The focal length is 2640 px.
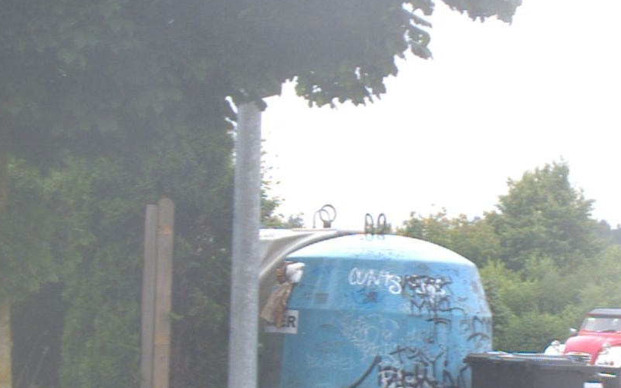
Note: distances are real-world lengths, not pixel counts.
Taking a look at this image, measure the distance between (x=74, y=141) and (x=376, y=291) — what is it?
361 cm

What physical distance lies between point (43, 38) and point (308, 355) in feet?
17.3

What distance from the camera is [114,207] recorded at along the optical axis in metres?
16.7

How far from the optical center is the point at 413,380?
54.1ft

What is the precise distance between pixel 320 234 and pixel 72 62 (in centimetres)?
608

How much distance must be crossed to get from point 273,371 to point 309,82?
3.18m

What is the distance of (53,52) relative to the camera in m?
11.9

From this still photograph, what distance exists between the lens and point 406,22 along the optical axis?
1235cm

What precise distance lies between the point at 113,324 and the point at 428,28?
181 inches

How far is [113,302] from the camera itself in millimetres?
16777

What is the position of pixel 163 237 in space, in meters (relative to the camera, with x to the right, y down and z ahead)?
(-0.93, 0.27, 16.63)

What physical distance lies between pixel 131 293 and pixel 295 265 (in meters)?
1.59

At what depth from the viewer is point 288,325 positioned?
16801 millimetres

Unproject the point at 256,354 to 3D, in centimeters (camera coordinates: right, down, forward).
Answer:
(-34, 99, 1639)

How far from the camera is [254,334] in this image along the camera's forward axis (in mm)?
16688

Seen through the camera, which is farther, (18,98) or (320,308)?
(320,308)

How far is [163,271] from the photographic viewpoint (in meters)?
16.6

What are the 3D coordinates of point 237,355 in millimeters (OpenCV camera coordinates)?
(-470, 1029, 16969)

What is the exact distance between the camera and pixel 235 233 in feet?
55.6
